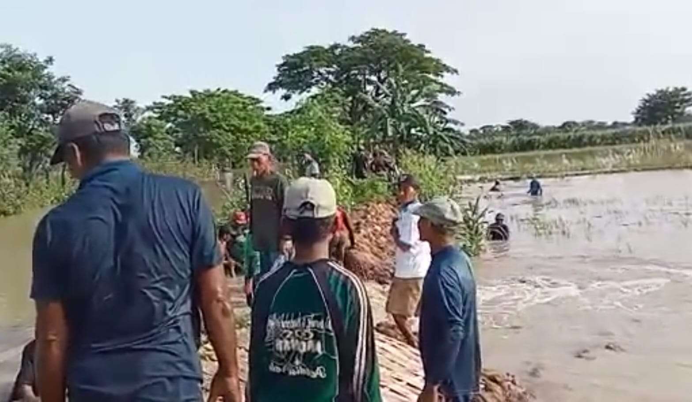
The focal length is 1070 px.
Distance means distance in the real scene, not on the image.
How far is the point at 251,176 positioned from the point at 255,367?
4.90m

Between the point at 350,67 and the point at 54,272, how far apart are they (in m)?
46.9

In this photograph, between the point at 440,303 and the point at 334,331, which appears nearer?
the point at 334,331

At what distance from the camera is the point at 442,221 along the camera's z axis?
4.44 m

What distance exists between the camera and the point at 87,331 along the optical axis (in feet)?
10.4

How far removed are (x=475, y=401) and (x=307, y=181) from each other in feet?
6.83

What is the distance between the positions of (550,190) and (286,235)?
1345 inches

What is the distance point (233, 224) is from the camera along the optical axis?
13.7 metres

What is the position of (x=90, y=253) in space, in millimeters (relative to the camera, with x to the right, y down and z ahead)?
(-753, 153, 3143)

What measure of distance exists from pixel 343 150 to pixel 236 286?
6.20 meters

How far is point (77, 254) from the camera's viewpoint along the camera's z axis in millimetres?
3135

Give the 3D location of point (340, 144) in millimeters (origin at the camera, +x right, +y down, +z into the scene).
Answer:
(-95, -1006, 19141)

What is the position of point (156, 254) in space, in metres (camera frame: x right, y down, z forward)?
(-0.57, 0.16, 3.23)

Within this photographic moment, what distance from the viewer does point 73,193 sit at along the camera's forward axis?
3264 millimetres

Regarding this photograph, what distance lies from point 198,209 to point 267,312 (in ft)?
1.27

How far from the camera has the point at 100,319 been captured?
3.17m

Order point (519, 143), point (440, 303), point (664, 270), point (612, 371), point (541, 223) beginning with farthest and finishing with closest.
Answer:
point (519, 143) → point (541, 223) → point (664, 270) → point (612, 371) → point (440, 303)

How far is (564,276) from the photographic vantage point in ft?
53.9

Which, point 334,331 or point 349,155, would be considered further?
point 349,155

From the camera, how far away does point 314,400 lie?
324cm

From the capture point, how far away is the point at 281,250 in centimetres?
789

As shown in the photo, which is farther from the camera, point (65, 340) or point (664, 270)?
point (664, 270)

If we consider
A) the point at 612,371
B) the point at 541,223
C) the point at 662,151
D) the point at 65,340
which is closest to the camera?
the point at 65,340
